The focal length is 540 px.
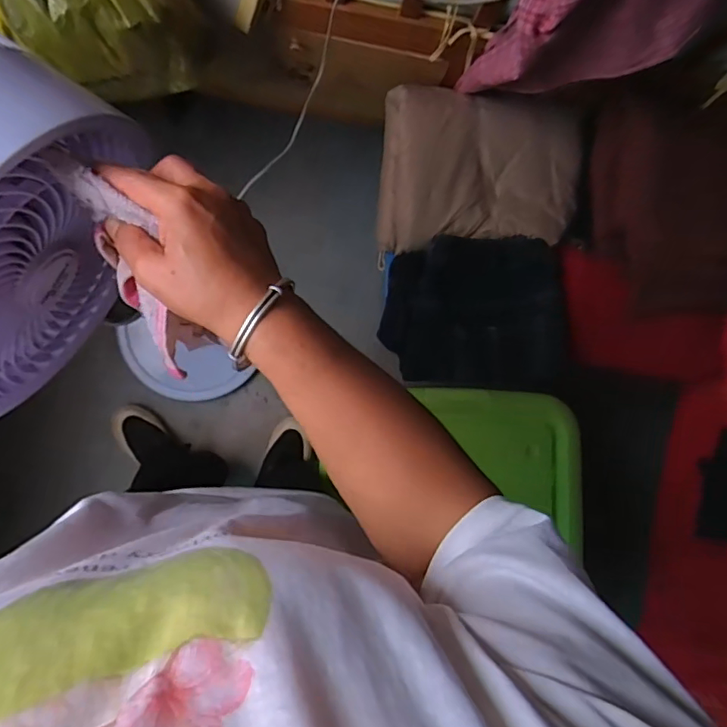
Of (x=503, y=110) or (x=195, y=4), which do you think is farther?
(x=503, y=110)

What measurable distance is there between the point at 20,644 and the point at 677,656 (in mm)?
1149

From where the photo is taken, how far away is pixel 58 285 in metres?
0.400

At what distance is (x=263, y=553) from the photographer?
247 mm

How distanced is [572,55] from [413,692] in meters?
0.736

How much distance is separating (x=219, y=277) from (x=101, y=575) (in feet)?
0.529

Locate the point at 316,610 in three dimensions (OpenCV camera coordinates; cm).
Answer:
(-1.9, 9.9, 21.7)

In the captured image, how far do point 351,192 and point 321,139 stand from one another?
0.131 m

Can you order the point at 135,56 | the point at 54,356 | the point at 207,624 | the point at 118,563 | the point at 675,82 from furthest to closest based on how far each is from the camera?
the point at 675,82, the point at 135,56, the point at 54,356, the point at 118,563, the point at 207,624

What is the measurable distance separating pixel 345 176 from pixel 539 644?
1.154 m

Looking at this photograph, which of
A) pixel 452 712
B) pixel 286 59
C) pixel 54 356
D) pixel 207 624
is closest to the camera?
pixel 452 712

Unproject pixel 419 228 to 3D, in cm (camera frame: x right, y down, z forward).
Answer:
(9.2, -22.3, 89.3)

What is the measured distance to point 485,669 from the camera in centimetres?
20.4

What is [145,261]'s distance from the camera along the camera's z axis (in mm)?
308

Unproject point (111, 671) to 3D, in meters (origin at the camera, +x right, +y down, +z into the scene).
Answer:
(-0.091, 0.111, 0.195)

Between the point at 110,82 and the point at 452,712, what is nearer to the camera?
the point at 452,712

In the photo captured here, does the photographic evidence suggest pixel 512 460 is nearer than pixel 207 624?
No

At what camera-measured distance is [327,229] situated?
51.25 inches

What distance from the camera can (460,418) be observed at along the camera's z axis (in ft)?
3.122

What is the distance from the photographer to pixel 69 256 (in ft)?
1.304

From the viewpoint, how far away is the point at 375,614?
0.222m

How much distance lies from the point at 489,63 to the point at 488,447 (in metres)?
0.605

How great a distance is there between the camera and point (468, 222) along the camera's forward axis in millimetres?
892
